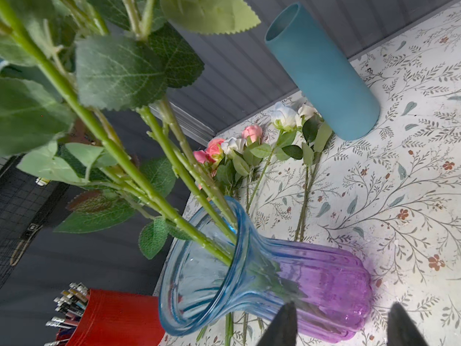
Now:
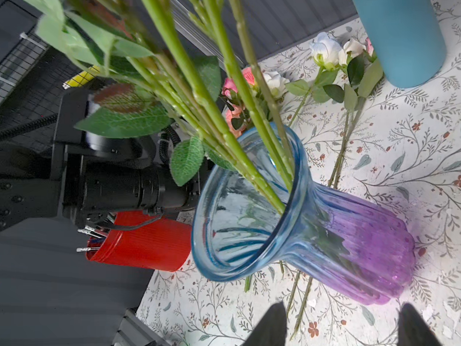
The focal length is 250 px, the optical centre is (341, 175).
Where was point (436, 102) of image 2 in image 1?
[377, 150]
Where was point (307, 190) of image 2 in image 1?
[249, 246]
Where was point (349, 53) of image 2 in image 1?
[303, 117]
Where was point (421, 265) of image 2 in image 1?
[379, 295]
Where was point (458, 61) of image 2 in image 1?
[390, 114]
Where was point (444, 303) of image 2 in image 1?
hidden
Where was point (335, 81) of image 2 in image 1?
[294, 141]
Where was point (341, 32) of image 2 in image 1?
[297, 98]
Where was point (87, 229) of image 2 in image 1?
[56, 320]
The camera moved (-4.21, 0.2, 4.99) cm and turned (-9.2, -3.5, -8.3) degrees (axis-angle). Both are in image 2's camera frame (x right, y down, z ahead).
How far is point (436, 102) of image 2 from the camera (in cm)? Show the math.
In image 1: (377, 150)
Lens distortion: small, but non-square pixels can throw off triangulation
Depth ≈ 37.1 cm
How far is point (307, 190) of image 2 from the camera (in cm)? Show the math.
In image 1: (249, 246)
Lens distortion: small, but non-square pixels can throw off triangulation
Depth ≈ 14.2 cm
